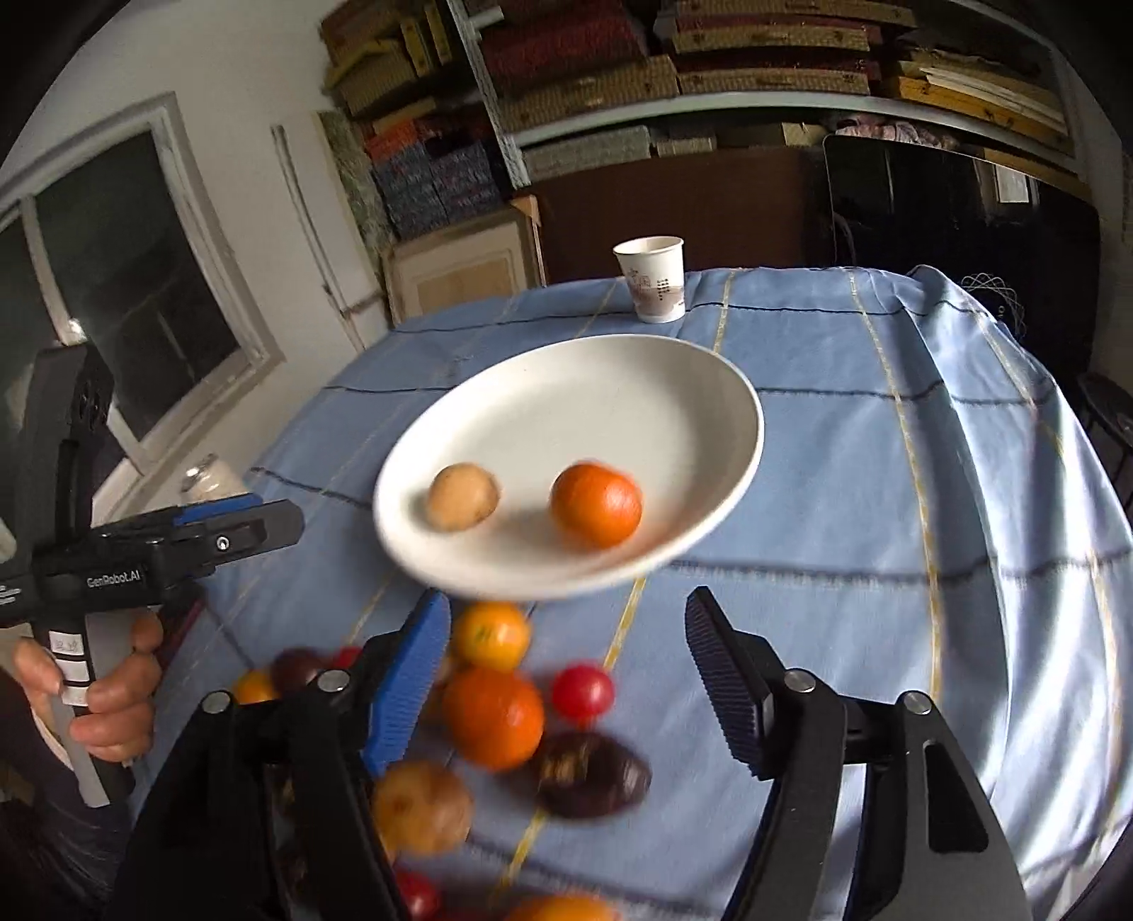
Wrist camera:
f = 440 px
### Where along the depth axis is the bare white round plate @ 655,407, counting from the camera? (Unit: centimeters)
31.7

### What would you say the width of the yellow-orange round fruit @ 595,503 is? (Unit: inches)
1.8

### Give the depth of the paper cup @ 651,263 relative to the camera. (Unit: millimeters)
391

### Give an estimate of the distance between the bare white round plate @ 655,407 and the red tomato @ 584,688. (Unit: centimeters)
21.5

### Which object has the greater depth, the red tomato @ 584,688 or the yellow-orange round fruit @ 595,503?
yellow-orange round fruit

